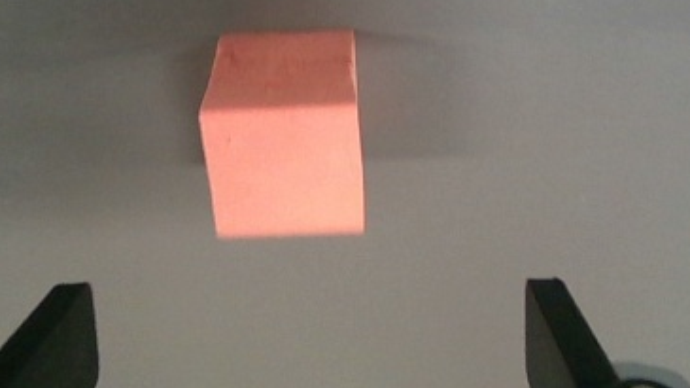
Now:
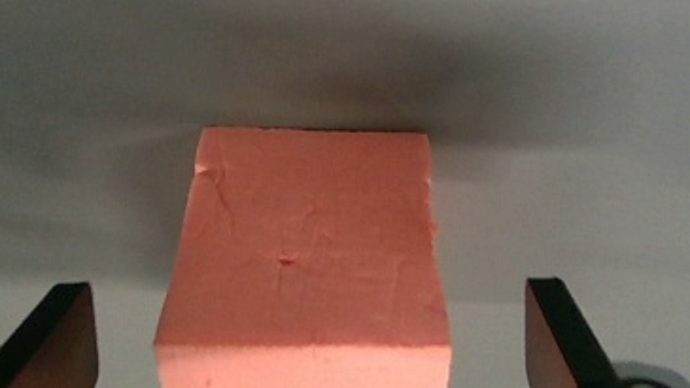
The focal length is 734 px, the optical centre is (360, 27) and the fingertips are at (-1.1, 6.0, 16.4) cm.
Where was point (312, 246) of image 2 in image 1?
[283, 77]
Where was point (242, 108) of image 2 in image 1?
[242, 22]
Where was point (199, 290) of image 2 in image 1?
[222, 94]
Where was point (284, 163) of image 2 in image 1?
[267, 46]
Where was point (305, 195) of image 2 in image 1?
[280, 56]
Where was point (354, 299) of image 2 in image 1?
[308, 88]
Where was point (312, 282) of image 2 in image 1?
[283, 89]
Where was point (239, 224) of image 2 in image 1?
[242, 71]
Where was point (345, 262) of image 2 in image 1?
[301, 80]
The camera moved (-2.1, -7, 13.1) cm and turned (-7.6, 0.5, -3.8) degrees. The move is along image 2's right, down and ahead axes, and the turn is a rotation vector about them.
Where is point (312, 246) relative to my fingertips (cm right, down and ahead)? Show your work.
Match in image 1: (283, 77)
Lens distortion: small
Without the rotation = (283, 77) rotated by (7.6, -0.5, 3.8) degrees = (277, -26)
Parallax in y = -26 - 246 = -272 px
Pixels from centre = -26 - 27 = -53 px
Depth = (focal length * move down - pixels from centre * move ahead) / parallax = (734 * (-7) - (-53) * 13.1) / (-272) = (-5138 - (-694.3)) / (-272) = -4443.7 / (-272) = 16.3 cm
Right of the camera = (x - centre x) * depth / focal length = (312 - 360) * 16.3 / 734 = -1.1 cm
Down from the camera = (y - centre y) * depth / focal length = (246 - 27) * 16.3 / 734 = 4.9 cm
From the fingertips = (right, down, depth) - fingertips = (-1.1, 4.9, 16.3) - (-1.1, 6.0, 16.4) = (0.0, -1.1, -0.1) cm
Would the fingertips close on that exact spot? maybe
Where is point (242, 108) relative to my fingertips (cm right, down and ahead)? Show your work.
Match in image 1: (242, 22)
Lens distortion: small
Without the rotation = (242, 22) rotated by (7.6, -0.5, 3.8) degrees = (238, -84)
Parallax in y = -84 - 108 = -192 px
Pixels from centre = -84 - 27 = -111 px
Depth = (focal length * move down - pixels from centre * move ahead) / parallax = (734 * (-7) - (-111) * 13.1) / (-192) = (-5138 - (-1454.1)) / (-192) = -3683.9 / (-192) = 19.2 cm
Right of the camera = (x - centre x) * depth / focal length = (242 - 360) * 19.2 / 734 = -3.1 cm
Down from the camera = (y - centre y) * depth / focal length = (108 - 27) * 19.2 / 734 = 2.1 cm
From the fingertips = (right, down, depth) - fingertips = (-3.1, 2.1, 19.2) - (-1.1, 6.0, 16.4) = (-2.0, -3.9, 2.8) cm
Would the fingertips close on that exact spot? no
